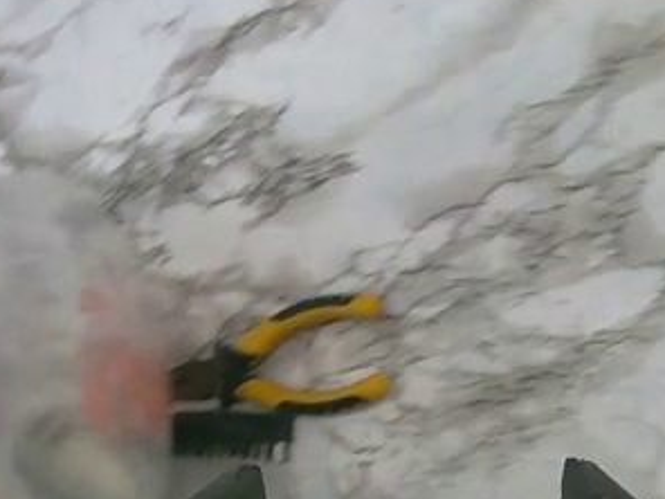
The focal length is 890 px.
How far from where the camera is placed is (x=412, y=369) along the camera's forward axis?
422 mm

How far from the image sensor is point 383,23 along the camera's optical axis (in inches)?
18.24

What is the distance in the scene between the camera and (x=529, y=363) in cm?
39.4

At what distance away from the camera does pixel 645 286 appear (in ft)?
1.226

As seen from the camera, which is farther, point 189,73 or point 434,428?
point 189,73

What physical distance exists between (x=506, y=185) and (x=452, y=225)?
0.032 metres

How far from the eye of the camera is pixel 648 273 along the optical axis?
37.5 centimetres

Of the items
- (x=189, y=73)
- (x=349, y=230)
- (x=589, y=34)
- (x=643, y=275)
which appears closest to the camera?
(x=643, y=275)

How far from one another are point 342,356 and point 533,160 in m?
0.133

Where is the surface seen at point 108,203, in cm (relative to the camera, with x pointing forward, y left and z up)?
(53.4, 12.7, 2.5)

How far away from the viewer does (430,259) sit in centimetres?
42.8

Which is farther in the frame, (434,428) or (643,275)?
(434,428)

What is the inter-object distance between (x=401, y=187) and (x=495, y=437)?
0.131 m

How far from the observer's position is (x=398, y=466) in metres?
0.417

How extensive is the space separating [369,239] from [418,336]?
0.184 ft

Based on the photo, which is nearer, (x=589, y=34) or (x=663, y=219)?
(x=663, y=219)

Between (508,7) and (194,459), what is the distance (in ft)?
0.918

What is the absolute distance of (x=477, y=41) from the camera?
1.429ft

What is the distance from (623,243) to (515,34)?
0.115m

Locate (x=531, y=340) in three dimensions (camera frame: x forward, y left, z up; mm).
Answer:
(395, -91, -41)

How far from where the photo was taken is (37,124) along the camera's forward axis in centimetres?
57.3

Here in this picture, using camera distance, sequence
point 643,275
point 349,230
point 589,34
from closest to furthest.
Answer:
point 643,275
point 589,34
point 349,230

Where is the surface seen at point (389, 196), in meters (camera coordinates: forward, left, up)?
(0.444, -0.029, 0.025)
